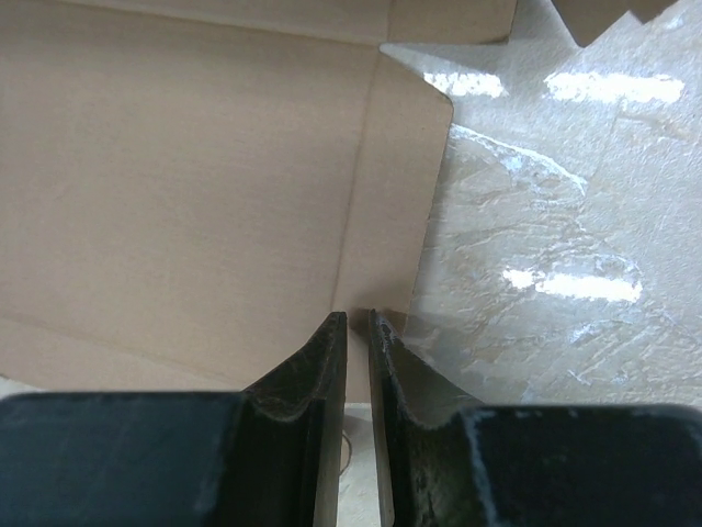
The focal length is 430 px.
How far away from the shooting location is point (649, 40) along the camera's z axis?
11.8 cm

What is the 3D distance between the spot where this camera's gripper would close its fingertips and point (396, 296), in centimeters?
1.7

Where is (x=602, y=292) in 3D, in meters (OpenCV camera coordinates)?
(0.078, 0.007, 0.138)

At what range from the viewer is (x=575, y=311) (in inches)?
5.56

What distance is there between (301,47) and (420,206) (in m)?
0.07

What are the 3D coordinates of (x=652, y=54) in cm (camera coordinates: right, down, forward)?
(8.2, -6.0, 11.9)

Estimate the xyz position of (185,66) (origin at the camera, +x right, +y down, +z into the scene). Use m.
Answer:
(-0.061, -0.071, 0.149)

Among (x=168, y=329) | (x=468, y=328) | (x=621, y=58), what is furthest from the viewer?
(x=168, y=329)

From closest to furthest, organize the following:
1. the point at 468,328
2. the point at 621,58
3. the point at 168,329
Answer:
1. the point at 621,58
2. the point at 468,328
3. the point at 168,329

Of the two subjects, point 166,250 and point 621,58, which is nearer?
point 621,58

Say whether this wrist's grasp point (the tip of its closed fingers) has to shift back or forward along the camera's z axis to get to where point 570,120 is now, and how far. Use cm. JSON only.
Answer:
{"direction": "back", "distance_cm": 2.2}

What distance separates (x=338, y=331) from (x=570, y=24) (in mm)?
110

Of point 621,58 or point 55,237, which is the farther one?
point 55,237

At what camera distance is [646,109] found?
12.3 centimetres

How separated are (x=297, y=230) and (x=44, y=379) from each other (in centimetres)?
14.4

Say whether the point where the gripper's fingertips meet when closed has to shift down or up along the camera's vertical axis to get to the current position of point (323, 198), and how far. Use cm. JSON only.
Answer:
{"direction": "up", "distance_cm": 4.3}

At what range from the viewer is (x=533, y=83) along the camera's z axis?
0.13m

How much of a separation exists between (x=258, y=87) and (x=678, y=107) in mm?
128

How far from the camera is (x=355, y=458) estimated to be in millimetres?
175

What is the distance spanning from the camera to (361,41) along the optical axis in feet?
0.44

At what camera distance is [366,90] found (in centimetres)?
13.8

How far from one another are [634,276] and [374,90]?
0.331 feet

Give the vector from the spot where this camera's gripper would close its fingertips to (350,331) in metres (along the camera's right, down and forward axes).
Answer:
(-0.002, 0.005, 0.011)

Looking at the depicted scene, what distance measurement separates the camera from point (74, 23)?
6.06 inches

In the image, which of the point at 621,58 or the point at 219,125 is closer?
the point at 621,58

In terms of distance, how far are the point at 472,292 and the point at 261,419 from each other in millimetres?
117

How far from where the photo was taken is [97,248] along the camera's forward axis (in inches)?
6.82
